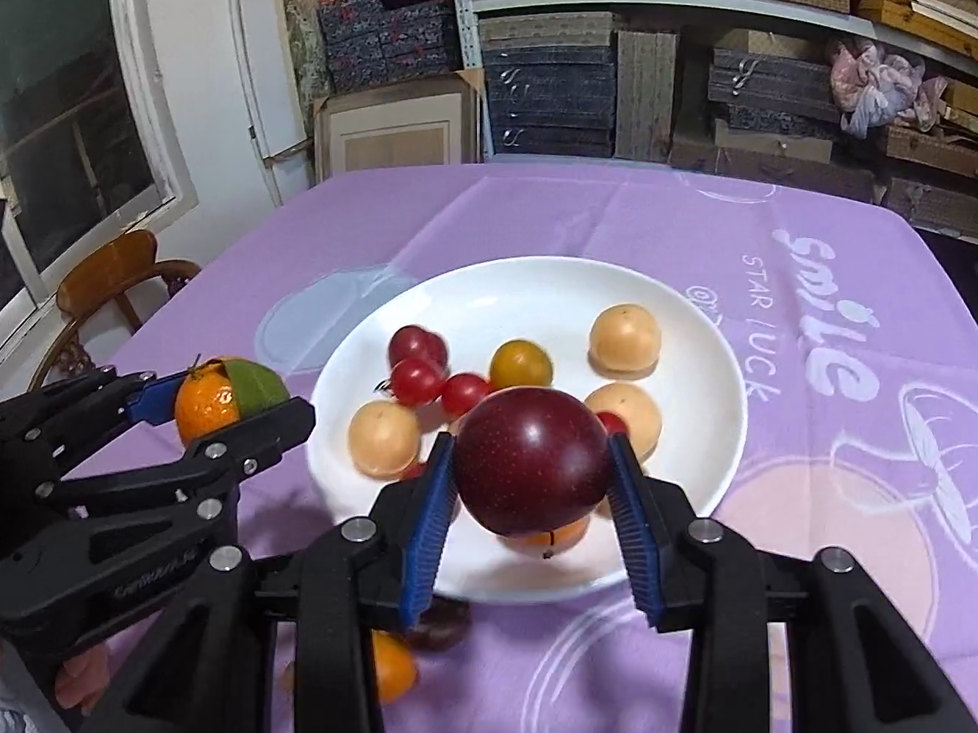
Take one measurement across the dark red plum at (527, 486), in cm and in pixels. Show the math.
True size ≈ 3.9 cm
Endpoints: (515, 541), (550, 387)
Size in pixels = √((550 - 515)² + (541 - 387)²) = 158 px
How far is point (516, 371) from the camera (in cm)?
25.8
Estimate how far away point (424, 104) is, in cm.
121.9
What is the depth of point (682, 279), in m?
0.38
